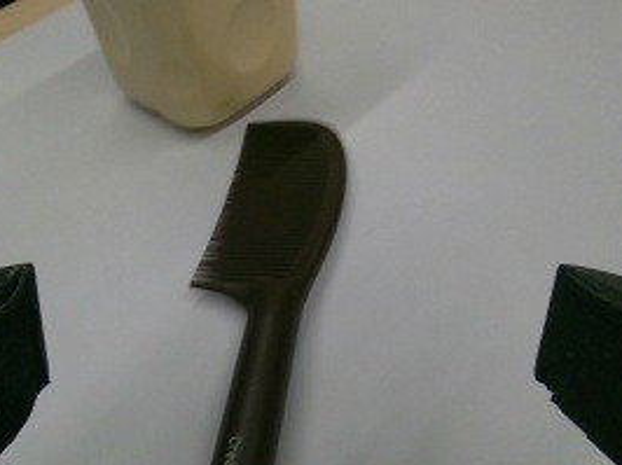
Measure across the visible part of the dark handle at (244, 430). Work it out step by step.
Physical size: about 1.7 cm
Edge pixels: (221, 425), (277, 439)
Size in the image = sqrt((277 - 221)^2 + (439 - 425)^2) = 58 px
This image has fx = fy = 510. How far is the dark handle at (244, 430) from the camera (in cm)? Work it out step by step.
Depth = focal length * physical size / size in the image = 510 * 1.7 / 58 = 14.9 cm
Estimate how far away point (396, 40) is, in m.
0.28
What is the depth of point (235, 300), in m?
0.19
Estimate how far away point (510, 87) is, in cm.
24.8
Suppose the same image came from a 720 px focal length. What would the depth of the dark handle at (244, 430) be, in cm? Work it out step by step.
Depth = focal length * physical size / size in the image = 720 * 1.7 / 58 = 21.1 cm
